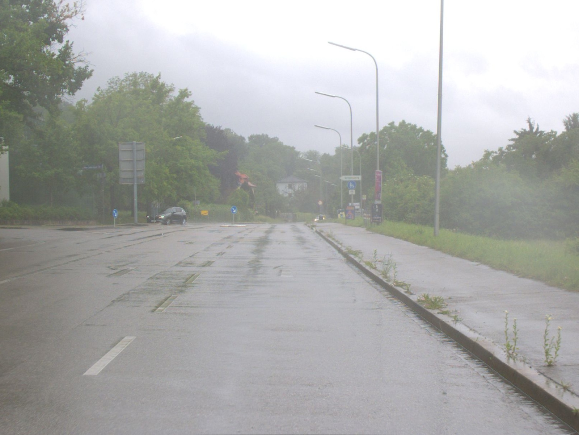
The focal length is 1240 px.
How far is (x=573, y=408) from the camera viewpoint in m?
8.58

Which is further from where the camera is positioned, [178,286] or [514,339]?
[178,286]

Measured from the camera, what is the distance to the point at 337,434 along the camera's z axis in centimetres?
800

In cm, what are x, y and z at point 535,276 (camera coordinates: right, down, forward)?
(416, 98, 2103)

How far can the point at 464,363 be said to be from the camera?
1166 cm

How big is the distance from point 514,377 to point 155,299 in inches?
352

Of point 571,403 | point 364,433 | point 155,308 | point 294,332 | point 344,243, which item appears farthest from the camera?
point 344,243

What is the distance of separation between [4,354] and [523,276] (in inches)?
470

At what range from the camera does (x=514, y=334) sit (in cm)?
1282

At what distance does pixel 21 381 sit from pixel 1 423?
1841 millimetres

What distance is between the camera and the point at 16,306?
17159mm

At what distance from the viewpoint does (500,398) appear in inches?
386

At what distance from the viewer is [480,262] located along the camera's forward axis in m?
25.6

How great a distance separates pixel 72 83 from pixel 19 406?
49.6m

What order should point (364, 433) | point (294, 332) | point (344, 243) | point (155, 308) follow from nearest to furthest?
point (364, 433), point (294, 332), point (155, 308), point (344, 243)

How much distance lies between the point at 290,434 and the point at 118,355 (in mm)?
4125

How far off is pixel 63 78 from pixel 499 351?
47.9m

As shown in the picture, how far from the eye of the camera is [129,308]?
1698 centimetres

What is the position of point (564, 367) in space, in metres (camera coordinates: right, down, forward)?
(2.29, 1.24, 10.32)

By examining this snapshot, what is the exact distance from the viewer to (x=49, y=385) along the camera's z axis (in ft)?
32.7

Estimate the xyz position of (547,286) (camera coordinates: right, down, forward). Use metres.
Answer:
(3.89, 1.04, 18.68)

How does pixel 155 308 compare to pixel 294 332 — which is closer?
pixel 294 332

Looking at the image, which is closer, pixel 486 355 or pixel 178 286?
pixel 486 355
